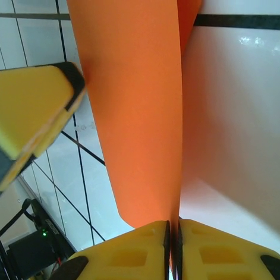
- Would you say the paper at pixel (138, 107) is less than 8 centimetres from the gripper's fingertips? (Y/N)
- Y.
